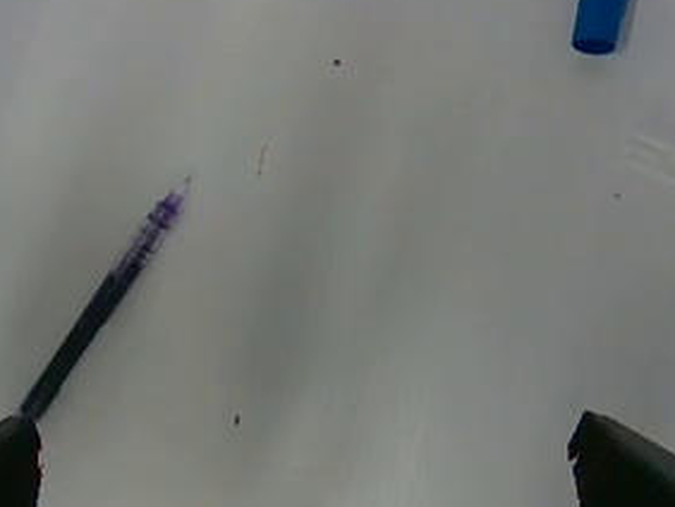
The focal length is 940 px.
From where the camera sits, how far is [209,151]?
360 millimetres

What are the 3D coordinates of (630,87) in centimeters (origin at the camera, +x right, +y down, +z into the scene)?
(9.8, -5.6, 32.0)

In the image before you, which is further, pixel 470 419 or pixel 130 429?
pixel 130 429

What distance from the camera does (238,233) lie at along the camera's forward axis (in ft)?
1.148

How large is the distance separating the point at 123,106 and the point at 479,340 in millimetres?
171

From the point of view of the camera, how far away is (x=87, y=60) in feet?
1.263

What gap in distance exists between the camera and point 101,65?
38.3cm

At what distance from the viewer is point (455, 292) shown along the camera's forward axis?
1.056ft

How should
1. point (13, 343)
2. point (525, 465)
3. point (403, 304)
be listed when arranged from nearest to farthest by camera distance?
point (525, 465), point (403, 304), point (13, 343)

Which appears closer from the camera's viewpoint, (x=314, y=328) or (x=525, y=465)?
(x=525, y=465)

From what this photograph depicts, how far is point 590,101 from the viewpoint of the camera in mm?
323

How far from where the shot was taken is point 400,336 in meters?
0.324

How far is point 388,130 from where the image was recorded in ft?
1.121

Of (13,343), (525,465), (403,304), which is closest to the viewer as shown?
(525,465)

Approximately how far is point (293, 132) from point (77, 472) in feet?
0.498

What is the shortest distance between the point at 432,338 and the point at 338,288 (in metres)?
0.038

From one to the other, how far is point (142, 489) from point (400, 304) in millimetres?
117

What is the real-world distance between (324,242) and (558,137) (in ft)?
0.292

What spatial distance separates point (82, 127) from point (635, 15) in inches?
8.40

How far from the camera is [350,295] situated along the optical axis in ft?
1.090

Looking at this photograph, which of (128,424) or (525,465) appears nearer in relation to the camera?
(525,465)

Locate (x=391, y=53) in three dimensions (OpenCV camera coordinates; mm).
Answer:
(20, -73, 347)

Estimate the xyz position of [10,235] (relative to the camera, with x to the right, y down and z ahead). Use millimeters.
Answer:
(-133, -7, 378)
